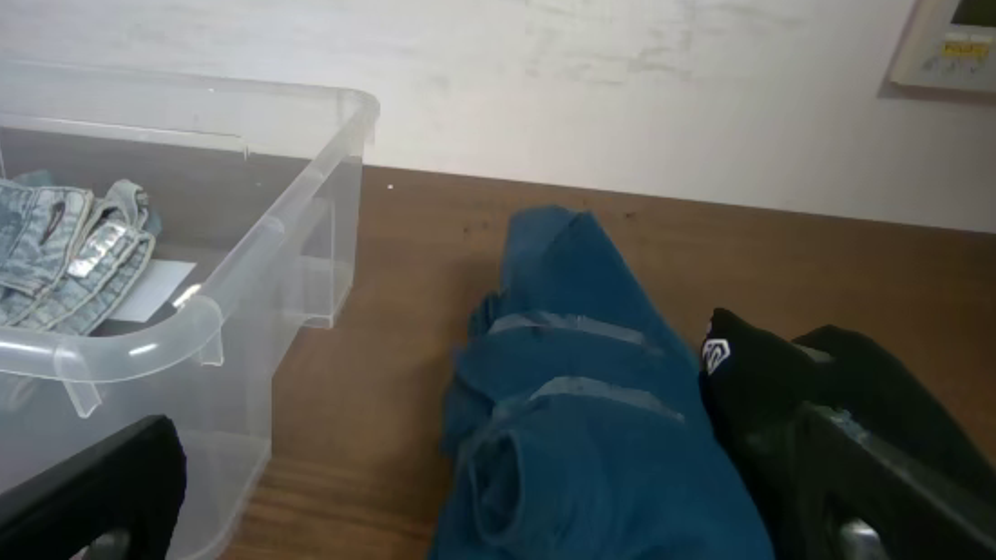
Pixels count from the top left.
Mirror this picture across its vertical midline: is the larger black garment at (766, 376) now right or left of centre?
left
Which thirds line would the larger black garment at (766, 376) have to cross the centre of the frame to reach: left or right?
left
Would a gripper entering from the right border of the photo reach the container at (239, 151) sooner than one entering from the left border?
no
